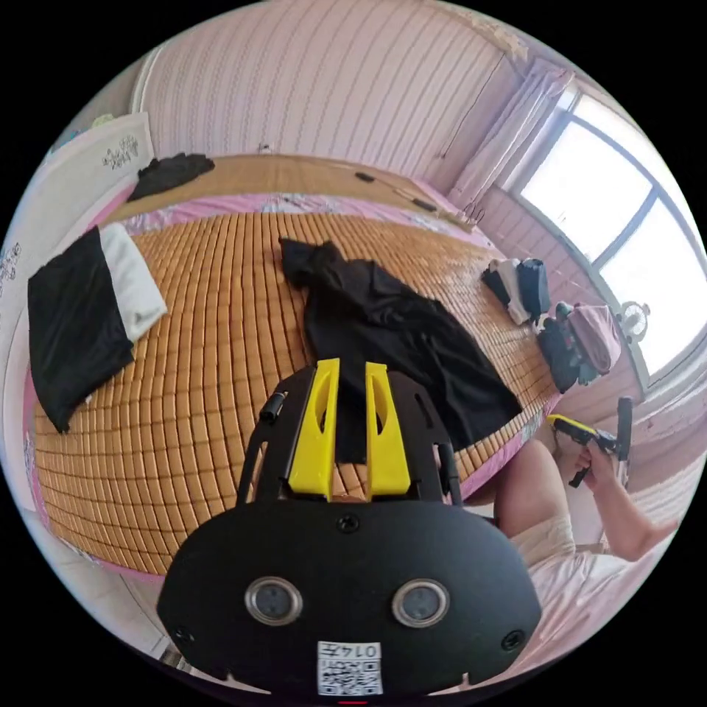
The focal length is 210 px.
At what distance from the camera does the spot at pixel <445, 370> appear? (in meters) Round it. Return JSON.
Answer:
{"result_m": 0.46}
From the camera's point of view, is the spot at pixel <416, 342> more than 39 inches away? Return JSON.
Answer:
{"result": false}
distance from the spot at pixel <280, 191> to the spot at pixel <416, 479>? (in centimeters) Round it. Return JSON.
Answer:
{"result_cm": 107}
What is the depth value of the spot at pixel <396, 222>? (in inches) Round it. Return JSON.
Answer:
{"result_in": 32}
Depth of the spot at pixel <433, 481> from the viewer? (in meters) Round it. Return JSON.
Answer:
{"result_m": 0.06}
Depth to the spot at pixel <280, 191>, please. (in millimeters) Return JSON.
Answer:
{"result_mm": 698}
